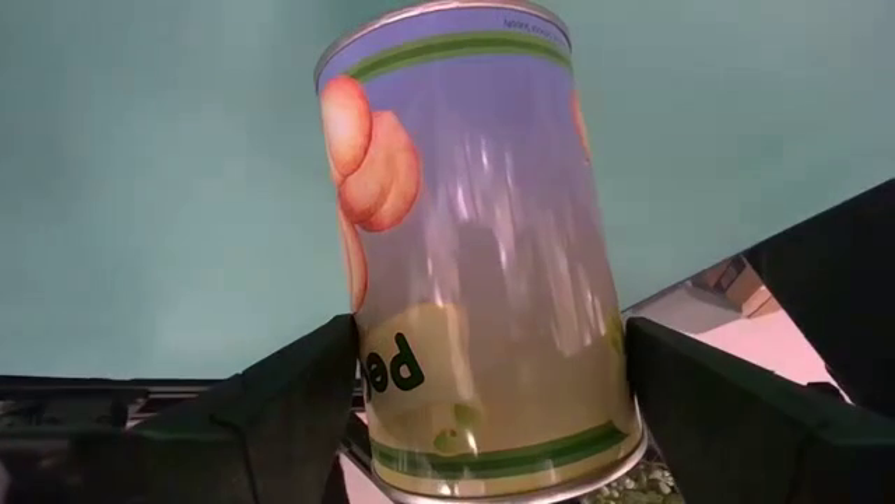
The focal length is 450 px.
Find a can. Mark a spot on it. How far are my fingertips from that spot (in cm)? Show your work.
Where the fingertips would meet: pixel (493, 335), depth: about 11.0 cm
Can: pixel (505, 419), depth: about 8.3 cm
Ahead = object depth - fingertip depth = 8.3 - 11.0 = -2.7 cm
Right of the fingertips: about 0.0 cm
Down from the fingertips: about 1.1 cm
Straight-line distance = sqrt(ahead^2 + right^2 + down^2) = sqrt((-2.7)^2 + 0.0^2 + 1.1^2) = 2.9 cm
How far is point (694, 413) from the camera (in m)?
0.08
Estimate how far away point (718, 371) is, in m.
0.07
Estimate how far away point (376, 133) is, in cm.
9.0
